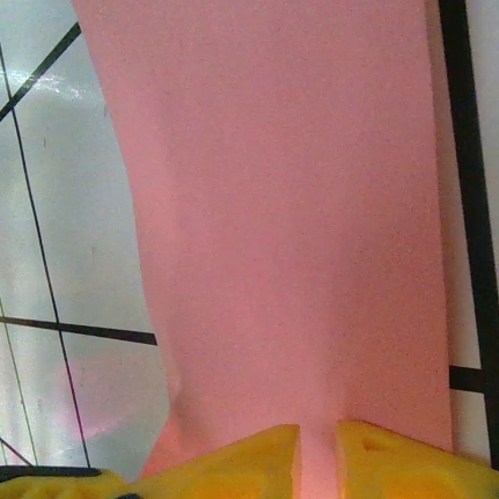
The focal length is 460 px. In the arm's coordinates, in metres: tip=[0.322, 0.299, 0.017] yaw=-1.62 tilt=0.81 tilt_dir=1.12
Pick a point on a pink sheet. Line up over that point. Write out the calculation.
Pink sheet: pixel (273, 116)
Going straight down, the gripper lands at: (333, 438)
Offset right in the picture ~ -0.012 m
Offset up in the picture ~ 0.066 m
Picture right, in the arm's axes = (cos(yaw), sin(yaw)) = (cos(-1.62), sin(-1.62)) = (-0.049, -0.999)
Picture up, in the arm's axes = (-sin(yaw), cos(yaw)) = (0.999, -0.049)
Move = offset right * picture right + offset up * picture up = -0.012 * (-0.049, -0.999) + 0.066 * (0.999, -0.049) = (0.067, 0.009) m
Goal = tip + move = (0.322, 0.299) + (0.067, 0.009) = (0.389, 0.308) m
Distance to move = sqrt(0.067**2 + 0.009**2) = 0.068 m
Already lined up (within 0.02 m)? 0.068 >= 0.02, so no
